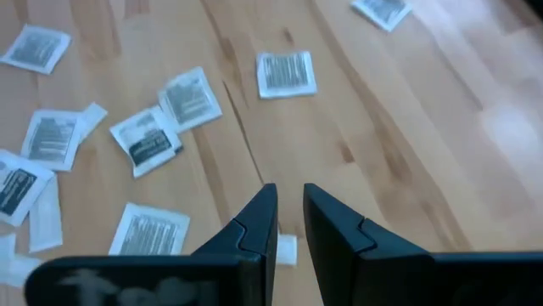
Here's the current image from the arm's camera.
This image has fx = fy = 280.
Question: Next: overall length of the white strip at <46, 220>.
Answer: 5 cm

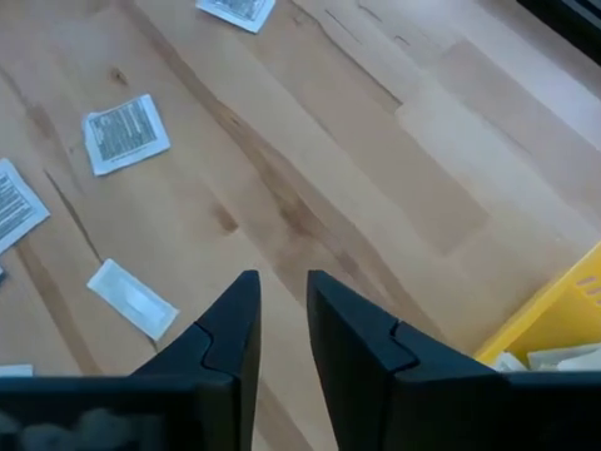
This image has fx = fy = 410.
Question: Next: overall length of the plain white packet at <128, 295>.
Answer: 6 cm

